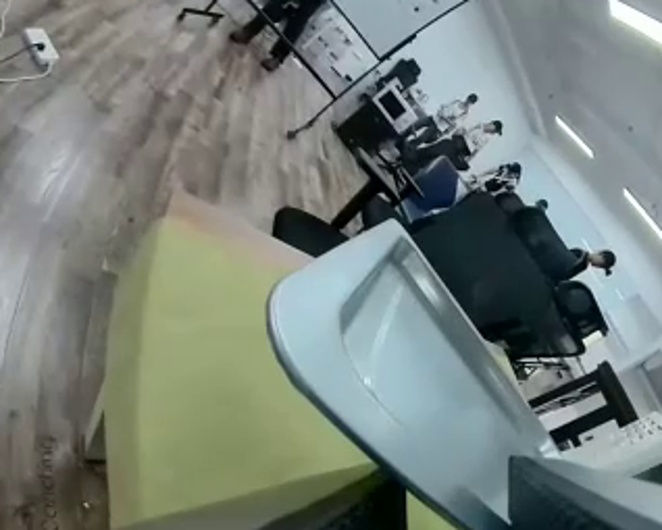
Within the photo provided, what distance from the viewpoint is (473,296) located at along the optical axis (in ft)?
3.471

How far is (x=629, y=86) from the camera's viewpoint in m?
2.739

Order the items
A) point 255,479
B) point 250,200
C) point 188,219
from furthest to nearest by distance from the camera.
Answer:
point 250,200
point 188,219
point 255,479

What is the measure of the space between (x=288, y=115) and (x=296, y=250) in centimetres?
262.2

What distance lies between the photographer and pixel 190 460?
162 millimetres

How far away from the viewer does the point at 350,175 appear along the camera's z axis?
296.0 centimetres

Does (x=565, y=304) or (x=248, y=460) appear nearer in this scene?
(x=248, y=460)

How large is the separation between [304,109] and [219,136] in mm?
1454

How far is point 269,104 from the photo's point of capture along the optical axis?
2.498m

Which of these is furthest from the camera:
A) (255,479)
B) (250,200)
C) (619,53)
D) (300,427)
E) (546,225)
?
(619,53)

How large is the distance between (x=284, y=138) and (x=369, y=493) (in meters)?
2.524

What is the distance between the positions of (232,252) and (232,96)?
7.411ft

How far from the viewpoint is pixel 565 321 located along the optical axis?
1197 mm

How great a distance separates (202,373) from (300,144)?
8.282 feet

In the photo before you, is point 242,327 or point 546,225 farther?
point 546,225

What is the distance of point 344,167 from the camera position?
2939 mm

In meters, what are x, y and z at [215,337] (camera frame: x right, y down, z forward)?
(-0.082, 0.048, 0.226)

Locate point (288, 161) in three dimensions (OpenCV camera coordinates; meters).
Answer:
(-0.306, -0.700, 2.222)

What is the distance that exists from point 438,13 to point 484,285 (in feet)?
7.051

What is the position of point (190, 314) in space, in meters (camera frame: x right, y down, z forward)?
(-0.097, 0.032, 0.222)

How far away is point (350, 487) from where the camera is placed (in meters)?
0.072

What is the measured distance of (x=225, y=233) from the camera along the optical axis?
0.952 ft

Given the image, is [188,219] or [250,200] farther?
[250,200]
